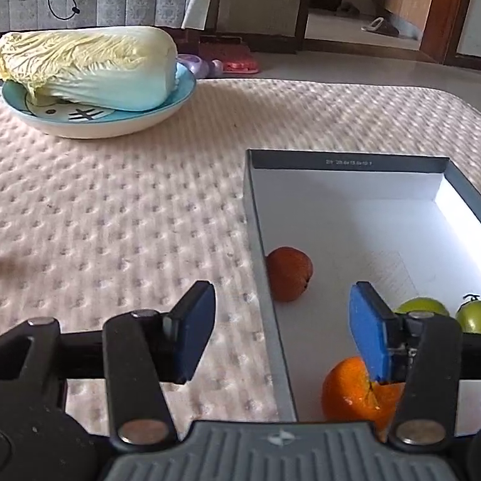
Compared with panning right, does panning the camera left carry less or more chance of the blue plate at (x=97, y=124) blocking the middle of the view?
more
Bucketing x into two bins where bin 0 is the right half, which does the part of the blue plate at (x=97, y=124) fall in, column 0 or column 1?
column 1
